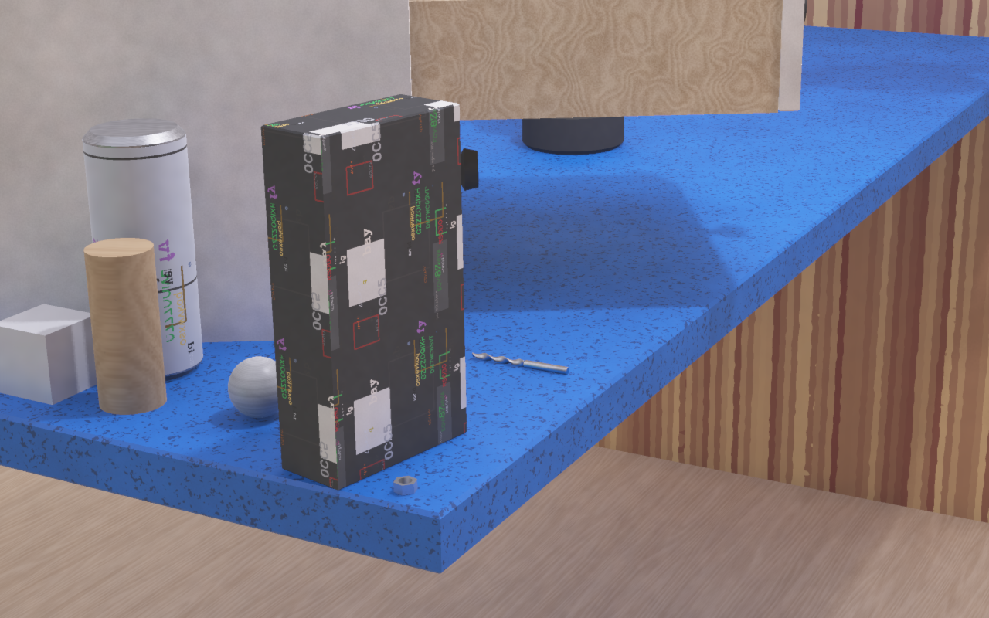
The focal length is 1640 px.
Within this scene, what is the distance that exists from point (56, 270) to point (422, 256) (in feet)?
0.884

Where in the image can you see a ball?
[254,387]

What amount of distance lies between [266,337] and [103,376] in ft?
0.416

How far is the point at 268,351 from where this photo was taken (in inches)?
36.21

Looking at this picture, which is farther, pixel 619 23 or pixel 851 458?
pixel 851 458

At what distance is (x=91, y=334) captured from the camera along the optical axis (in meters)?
0.867

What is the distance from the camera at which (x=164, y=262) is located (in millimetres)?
856

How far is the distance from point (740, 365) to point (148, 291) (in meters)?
1.428

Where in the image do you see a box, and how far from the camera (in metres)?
(366, 284), 0.730 metres

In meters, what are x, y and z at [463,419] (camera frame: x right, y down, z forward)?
(-0.015, 0.054, 0.801)

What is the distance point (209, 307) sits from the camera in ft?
3.051

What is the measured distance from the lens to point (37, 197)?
906 mm

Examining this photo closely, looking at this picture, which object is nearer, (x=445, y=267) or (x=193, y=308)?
(x=445, y=267)

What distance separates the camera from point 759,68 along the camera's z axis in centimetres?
92.7

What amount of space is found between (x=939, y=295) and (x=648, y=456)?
18.78 inches

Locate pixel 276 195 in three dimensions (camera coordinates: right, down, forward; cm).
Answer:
(-9.6, -5.0, 71.9)

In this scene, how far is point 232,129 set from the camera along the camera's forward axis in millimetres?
898

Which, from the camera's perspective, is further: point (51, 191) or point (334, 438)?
point (51, 191)

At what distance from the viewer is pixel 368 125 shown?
712mm
